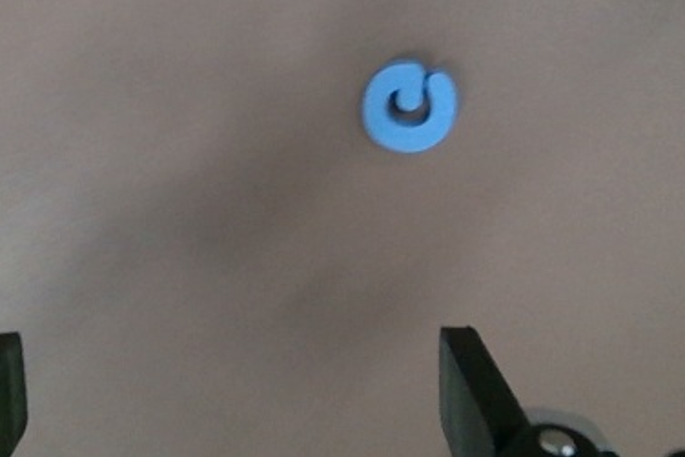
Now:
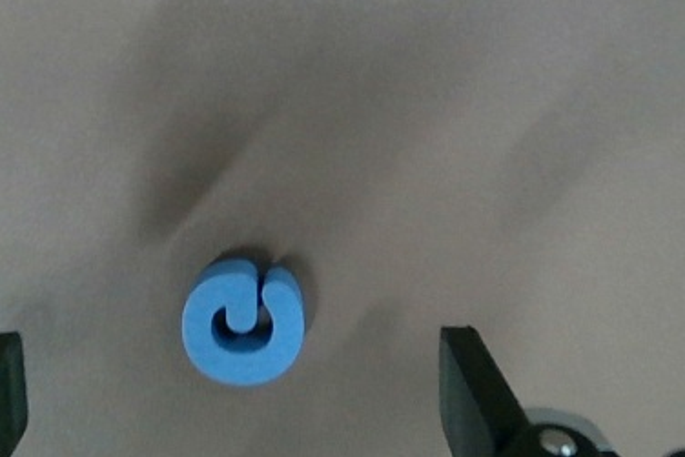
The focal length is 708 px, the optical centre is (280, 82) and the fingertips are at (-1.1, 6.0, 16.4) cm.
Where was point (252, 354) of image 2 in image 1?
[414, 127]
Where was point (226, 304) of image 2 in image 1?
[399, 88]
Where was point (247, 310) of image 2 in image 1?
[415, 94]
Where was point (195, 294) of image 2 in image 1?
[376, 78]
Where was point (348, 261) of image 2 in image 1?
[493, 66]
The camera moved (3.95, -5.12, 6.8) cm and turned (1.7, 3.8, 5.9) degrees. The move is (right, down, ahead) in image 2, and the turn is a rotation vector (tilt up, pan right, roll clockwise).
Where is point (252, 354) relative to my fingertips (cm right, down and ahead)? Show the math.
In image 1: (414, 127)
Lens distortion: small
Without the rotation = (414, 127) rotated by (-1.7, -3.8, -5.9) degrees = (371, 136)
Parallax in y = 136 - 354 = -218 px
Pixels from centre = 136 - 82 = 54 px
Depth = (focal length * move down - pixels from centre * move ahead) / parallax = (708 * (-5.12) - 54 * 6.8) / (-218) = (-3624.96 - 367.2) / (-218) = -3992.16 / (-218) = 18.3 cm
Right of the camera = (x - centre x) * depth / focal length = (252 - 280) * 18.3 / 708 = -0.7 cm
Down from the camera = (y - centre y) * depth / focal length = (354 - 82) * 18.3 / 708 = 7.0 cm
From the fingertips = (right, down, depth) - fingertips = (-0.7, 7.0, 18.3) - (-1.1, 6.0, 16.4) = (0.4, 1.0, 1.9) cm
Between the fingers? no
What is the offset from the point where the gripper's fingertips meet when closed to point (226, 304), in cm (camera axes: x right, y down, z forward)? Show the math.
In image 1: (399, 88)
Lens distortion: small
Without the rotation = (399, 88) rotated by (-1.7, -3.8, -5.9) degrees = (352, 99)
Parallax in y = 99 - 304 = -205 px
Pixels from centre = 99 - 82 = 17 px
Depth = (focal length * move down - pixels from centre * move ahead) / parallax = (708 * (-5.12) - 17 * 6.8) / (-205) = (-3624.96 - 115.6) / (-205) = -3740.56 / (-205) = 18.2 cm
Right of the camera = (x - centre x) * depth / focal length = (226 - 280) * 18.2 / 708 = -1.4 cm
Down from the camera = (y - centre y) * depth / focal length = (304 - 82) * 18.2 / 708 = 5.7 cm
From the fingertips = (right, down, depth) - fingertips = (-1.4, 5.7, 18.2) - (-1.1, 6.0, 16.4) = (-0.3, -0.3, 1.8) cm
Between the fingers? no
